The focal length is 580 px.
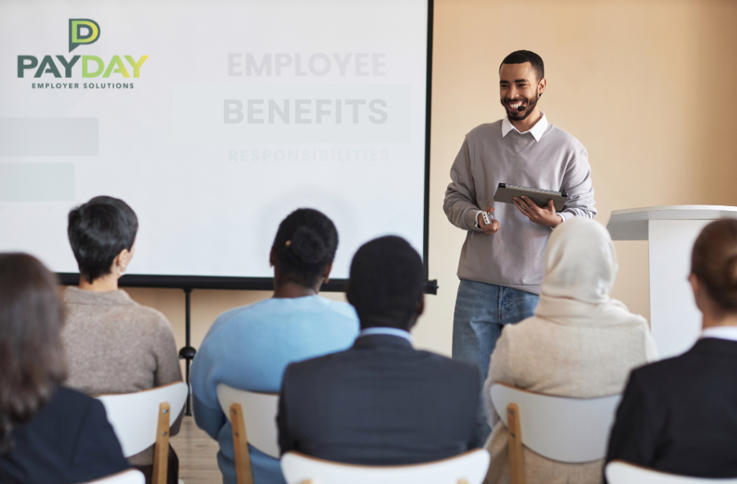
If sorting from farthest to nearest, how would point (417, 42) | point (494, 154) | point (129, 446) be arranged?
point (417, 42) > point (494, 154) > point (129, 446)

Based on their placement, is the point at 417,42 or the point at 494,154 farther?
the point at 417,42

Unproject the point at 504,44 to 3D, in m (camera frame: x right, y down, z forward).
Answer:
(0.82, -1.18, 3.50)

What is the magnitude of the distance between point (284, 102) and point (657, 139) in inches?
87.0

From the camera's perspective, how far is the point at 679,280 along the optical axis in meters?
2.06

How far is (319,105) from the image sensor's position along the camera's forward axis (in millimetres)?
3238

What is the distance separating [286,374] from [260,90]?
2508mm

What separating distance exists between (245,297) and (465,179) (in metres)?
1.77

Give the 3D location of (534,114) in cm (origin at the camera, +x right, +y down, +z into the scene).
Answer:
(67, -51, 236)

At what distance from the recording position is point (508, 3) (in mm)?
3494

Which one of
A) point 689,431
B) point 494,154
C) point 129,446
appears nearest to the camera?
point 689,431

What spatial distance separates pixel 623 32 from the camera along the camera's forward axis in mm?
3463

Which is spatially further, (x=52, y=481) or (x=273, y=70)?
(x=273, y=70)

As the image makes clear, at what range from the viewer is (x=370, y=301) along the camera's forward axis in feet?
3.52

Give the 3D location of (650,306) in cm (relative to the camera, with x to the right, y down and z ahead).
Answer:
(100, 23, 207)

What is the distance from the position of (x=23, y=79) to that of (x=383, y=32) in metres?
2.07

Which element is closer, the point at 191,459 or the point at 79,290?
the point at 79,290

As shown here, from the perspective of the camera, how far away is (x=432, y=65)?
3.30 meters

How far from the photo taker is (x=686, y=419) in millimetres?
980

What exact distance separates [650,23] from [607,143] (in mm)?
741

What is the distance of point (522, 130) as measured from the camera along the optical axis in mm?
2357

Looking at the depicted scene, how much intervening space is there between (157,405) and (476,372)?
2.55 ft

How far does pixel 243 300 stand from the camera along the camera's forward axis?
3.64m
